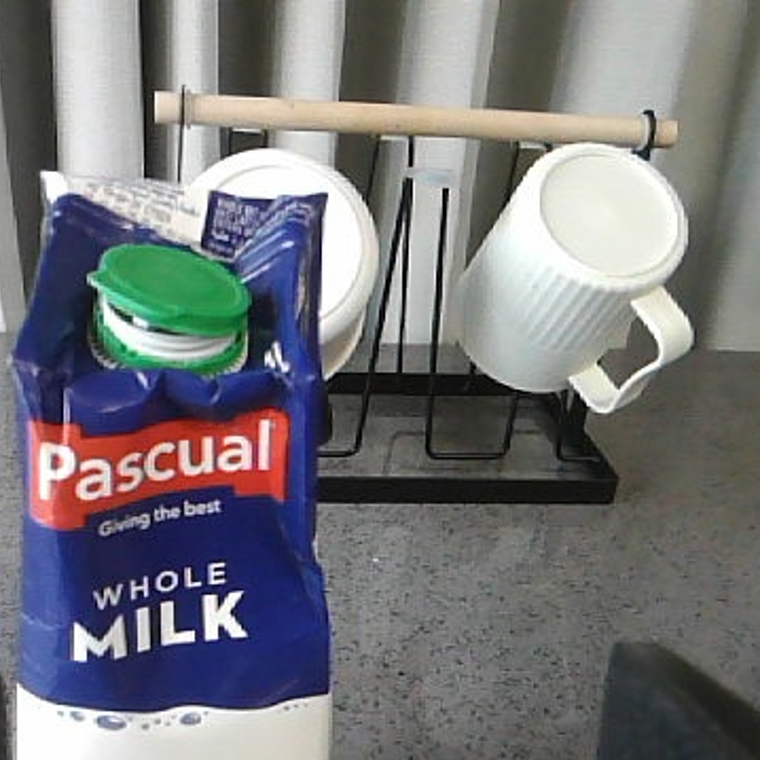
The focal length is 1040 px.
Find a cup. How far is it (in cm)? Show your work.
Pixel: (585, 244)
Edges: (526, 391), (659, 177)
Size in the image = sqrt((659 - 526)^2 + (391 - 177)^2) = 252 px
True size: about 11.3 cm
Depth = focal length * true size / size in the image = 1040 * 11.3 / 252 = 46.6 cm
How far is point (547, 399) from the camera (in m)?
0.604
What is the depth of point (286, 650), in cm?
21.9
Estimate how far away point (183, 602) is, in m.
0.212
